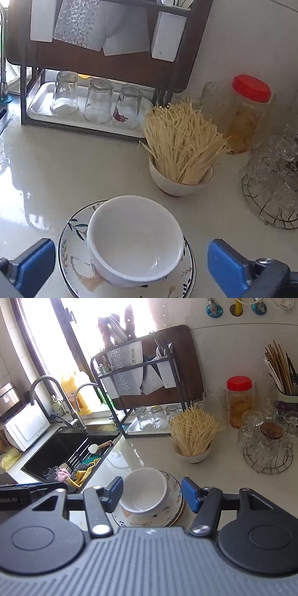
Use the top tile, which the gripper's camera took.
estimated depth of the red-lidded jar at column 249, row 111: 0.66m.
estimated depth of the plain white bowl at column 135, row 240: 0.40m.
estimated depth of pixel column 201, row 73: 0.71m.
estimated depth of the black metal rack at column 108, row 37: 0.54m.
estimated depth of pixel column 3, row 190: 0.48m.
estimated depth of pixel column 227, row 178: 0.65m.
